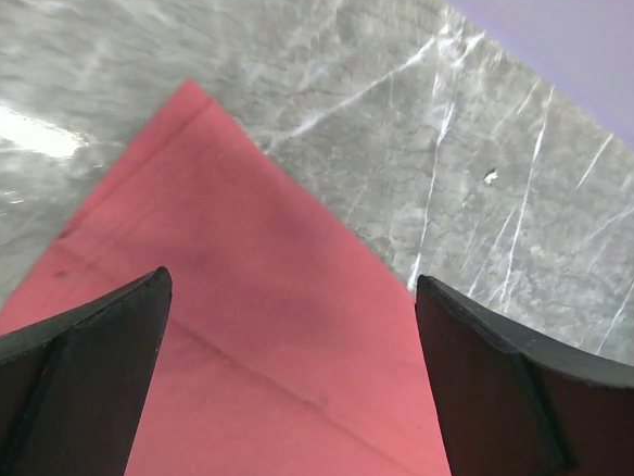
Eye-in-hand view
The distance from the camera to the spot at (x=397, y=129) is 28 centimeters.
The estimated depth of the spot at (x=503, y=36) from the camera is 31 centimeters.
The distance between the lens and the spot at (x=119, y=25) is 20 centimeters.
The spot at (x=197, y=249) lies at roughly 24 centimeters from the camera.
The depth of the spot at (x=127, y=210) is 22 centimeters.
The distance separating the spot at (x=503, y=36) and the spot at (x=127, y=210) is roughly 28 centimeters.
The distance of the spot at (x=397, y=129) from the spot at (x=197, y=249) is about 15 centimeters.
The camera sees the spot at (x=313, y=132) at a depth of 26 centimeters.
